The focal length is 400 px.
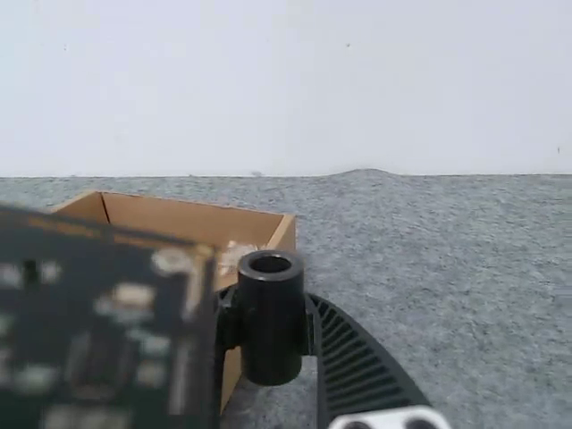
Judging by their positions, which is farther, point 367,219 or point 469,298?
point 367,219

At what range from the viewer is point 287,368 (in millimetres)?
125

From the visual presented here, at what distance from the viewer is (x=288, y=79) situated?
39.5 cm

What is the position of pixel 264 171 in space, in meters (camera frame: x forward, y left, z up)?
(0.436, 0.033, 0.048)

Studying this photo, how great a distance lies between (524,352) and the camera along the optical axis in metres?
0.205

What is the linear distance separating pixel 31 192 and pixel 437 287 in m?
0.380

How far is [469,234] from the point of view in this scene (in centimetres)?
31.4

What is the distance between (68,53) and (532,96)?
0.453 metres

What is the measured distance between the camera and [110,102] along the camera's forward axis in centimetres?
40.3

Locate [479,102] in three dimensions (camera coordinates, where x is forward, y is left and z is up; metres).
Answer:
(0.405, -0.185, 0.113)

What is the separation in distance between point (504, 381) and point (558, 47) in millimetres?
342

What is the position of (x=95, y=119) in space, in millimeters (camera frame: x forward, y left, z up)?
(410, 202, 97)

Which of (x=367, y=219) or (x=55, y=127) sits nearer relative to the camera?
(x=367, y=219)

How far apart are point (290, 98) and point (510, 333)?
0.285 meters

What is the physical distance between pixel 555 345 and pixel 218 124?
0.336m

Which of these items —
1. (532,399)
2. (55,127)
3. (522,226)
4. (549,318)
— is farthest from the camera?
(55,127)

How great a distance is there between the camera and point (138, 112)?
0.407m

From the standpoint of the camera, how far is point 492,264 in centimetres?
27.6

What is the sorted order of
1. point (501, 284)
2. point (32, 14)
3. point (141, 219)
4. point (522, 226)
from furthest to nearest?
point (32, 14) → point (522, 226) → point (141, 219) → point (501, 284)

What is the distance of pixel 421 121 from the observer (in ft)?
1.356

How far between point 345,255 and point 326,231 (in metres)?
0.036

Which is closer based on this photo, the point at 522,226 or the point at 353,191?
the point at 522,226

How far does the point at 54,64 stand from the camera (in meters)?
0.387
